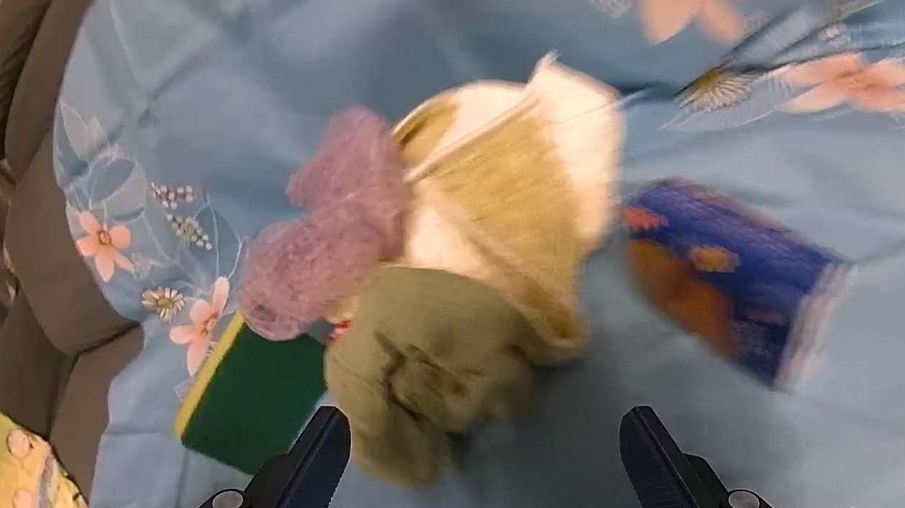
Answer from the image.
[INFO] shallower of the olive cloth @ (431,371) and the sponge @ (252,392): The olive cloth
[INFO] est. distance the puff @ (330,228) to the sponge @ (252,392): 4.1 in
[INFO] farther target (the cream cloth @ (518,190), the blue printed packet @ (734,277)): The cream cloth
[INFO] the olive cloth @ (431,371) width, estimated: 2.6 in
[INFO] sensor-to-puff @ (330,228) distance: 6.9 in
